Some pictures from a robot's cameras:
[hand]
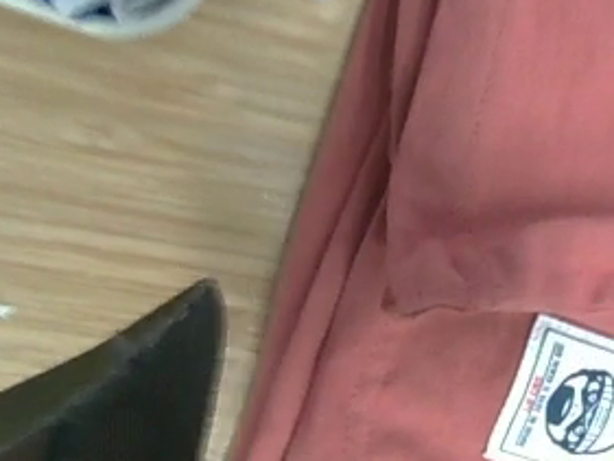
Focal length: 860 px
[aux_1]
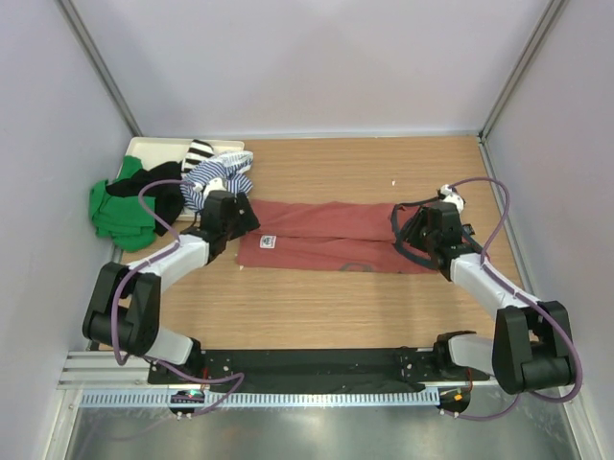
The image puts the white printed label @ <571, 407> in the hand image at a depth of 21.5 centimetres.
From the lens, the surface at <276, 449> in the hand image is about 20.7 centimetres away.
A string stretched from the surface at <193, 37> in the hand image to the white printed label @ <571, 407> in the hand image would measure 13.0 centimetres.
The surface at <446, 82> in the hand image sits 20.6 centimetres from the camera.
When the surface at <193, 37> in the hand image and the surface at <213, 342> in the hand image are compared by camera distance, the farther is the surface at <193, 37> in the hand image.
